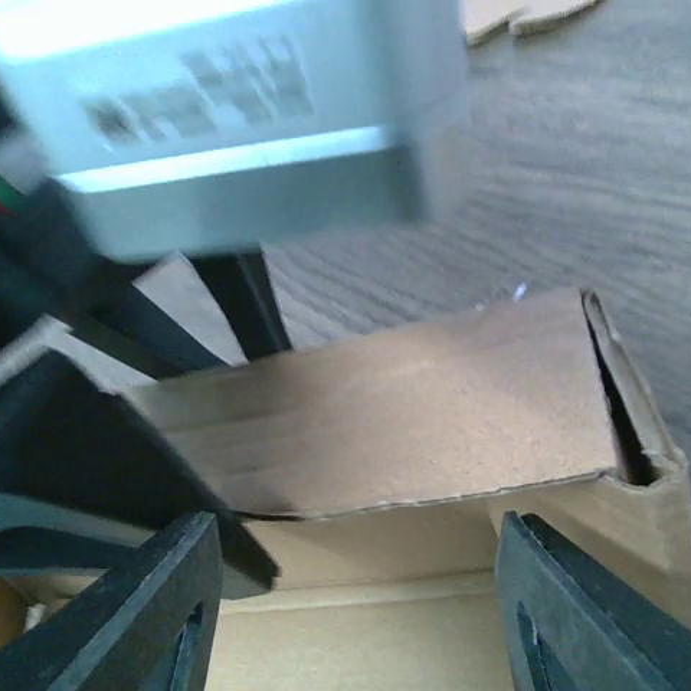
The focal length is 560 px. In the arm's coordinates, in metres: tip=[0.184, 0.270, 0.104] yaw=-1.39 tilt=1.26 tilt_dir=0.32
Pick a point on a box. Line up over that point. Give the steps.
Box: pixel (375, 454)
Where the gripper would land: (468, 672)
Gap right in the image ≈ 0.002 m
Gap up in the image ≈ 0.021 m
Image right, in the arm's axes = (cos(yaw), sin(yaw)) = (cos(-1.39), sin(-1.39)) = (0.180, -0.984)
Image up, in the arm's axes = (-sin(yaw), cos(yaw)) = (0.984, 0.180)
Move = gap right · image right + gap up · image up = 0.002 · (0.180, -0.984) + 0.021 · (0.984, 0.180) = (0.021, 0.002) m
Target = tip + move = (0.184, 0.270) + (0.021, 0.002) = (0.205, 0.272) m
Length of the move = √(0.021² + 0.002²) = 0.021 m
Lined up before moving (within 0.02 m)? 0.021 ≥ 0.02, so no
